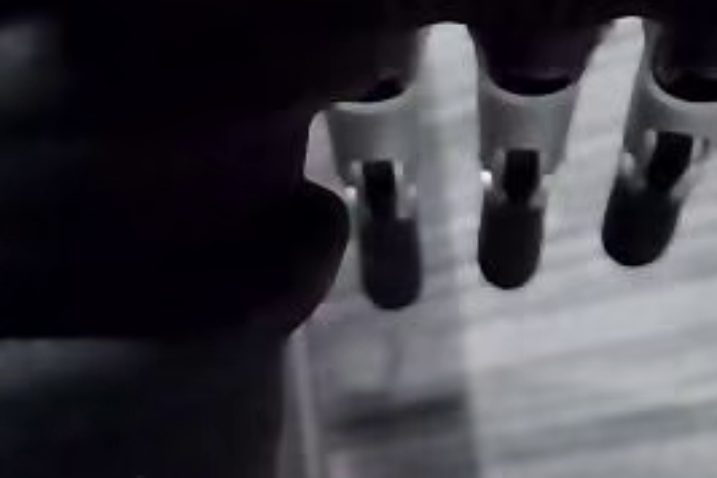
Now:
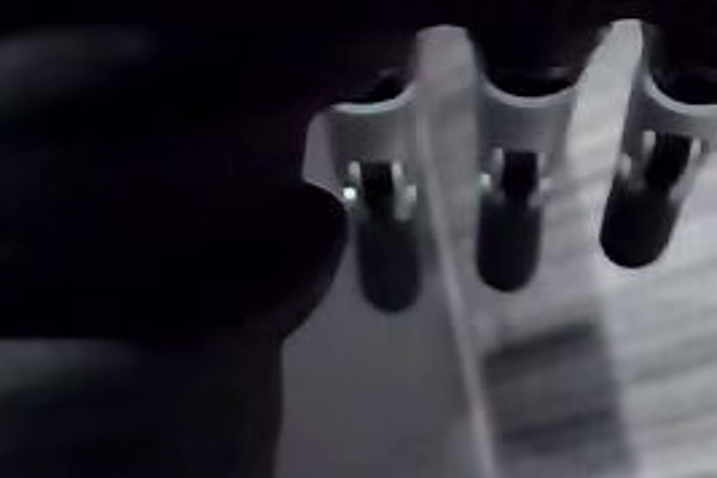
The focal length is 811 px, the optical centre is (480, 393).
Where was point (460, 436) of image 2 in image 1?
out of view
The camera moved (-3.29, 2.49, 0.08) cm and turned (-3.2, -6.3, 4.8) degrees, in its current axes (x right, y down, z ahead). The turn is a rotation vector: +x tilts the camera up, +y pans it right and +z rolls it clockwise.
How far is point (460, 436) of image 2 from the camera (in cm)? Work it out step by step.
In image 1: out of view, so can't triangulate
Estimated depth ≈ 42.2 cm
